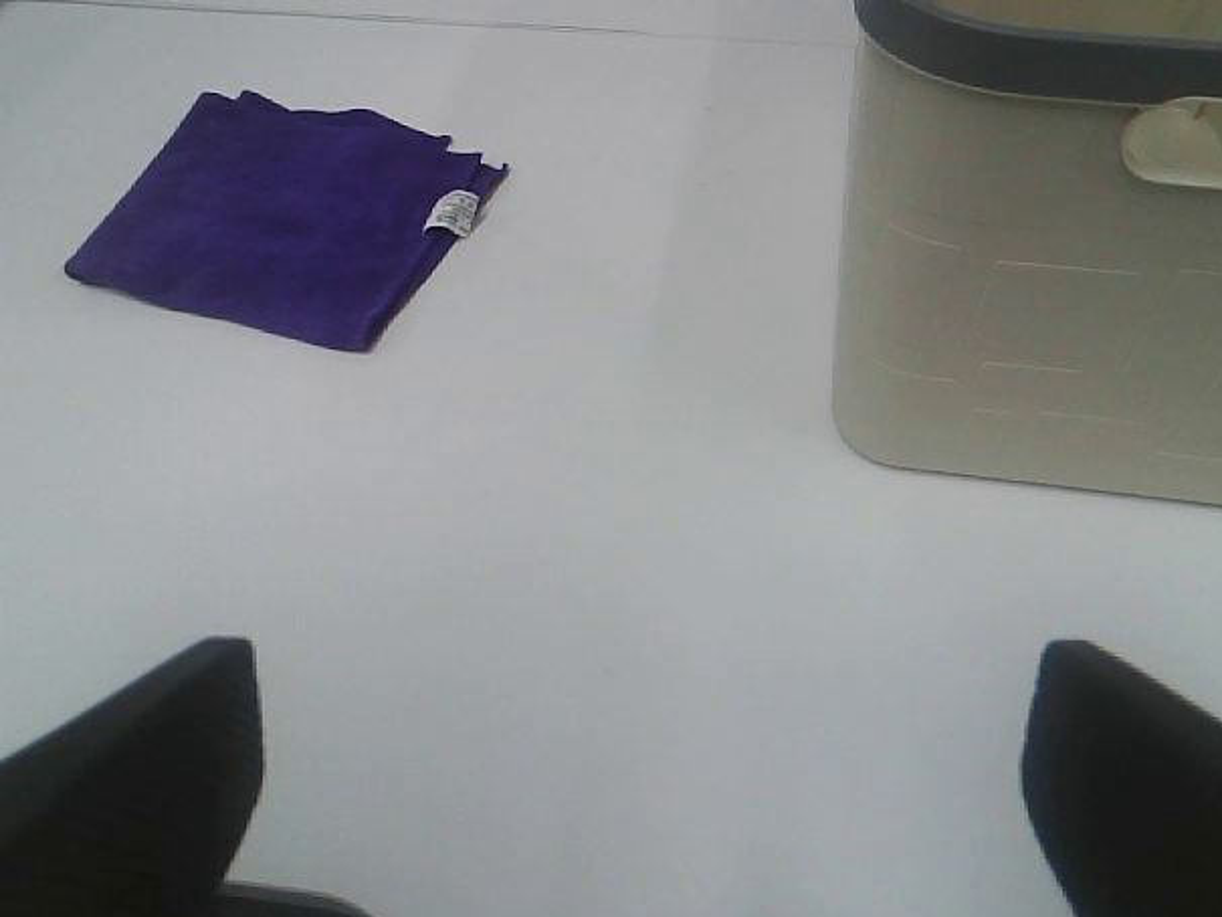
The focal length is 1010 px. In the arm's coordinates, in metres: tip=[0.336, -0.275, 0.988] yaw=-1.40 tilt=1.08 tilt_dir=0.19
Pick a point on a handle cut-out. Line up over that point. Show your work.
Handle cut-out: pixel (1212, 148)
Where the gripper would land: below the image
Offset right in the image: about 0.176 m
Offset up in the image: about 0.218 m
Image right, in the arm's axes = (cos(yaw), sin(yaw)) = (cos(-1.40), sin(-1.40)) = (0.170, -0.985)
Image up, in the arm's axes = (-sin(yaw), cos(yaw)) = (0.985, 0.170)
Move = offset right * image right + offset up * image up = 0.176 * (0.170, -0.985) + 0.218 * (0.985, 0.170) = (0.245, -0.136) m
New position = tip + move = (0.336, -0.275) + (0.245, -0.136) = (0.581, -0.411) m
Length of the move = sqrt(0.245^2 + (-0.136)^2) = 0.280 m
Lined up before the move (within 0.02 m)? 0.280 >= 0.02, so no
